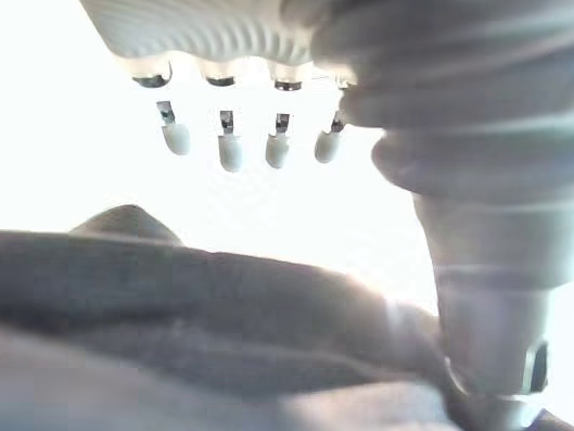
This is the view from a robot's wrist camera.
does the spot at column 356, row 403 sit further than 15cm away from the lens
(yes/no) no
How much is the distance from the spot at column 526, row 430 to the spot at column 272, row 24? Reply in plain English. Measured point to point, the spot at column 526, row 430 and the spot at column 272, row 24 are 13.0cm apart.
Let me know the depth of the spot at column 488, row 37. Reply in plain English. The spot at column 488, row 37 has a depth from the camera of 5.1cm.
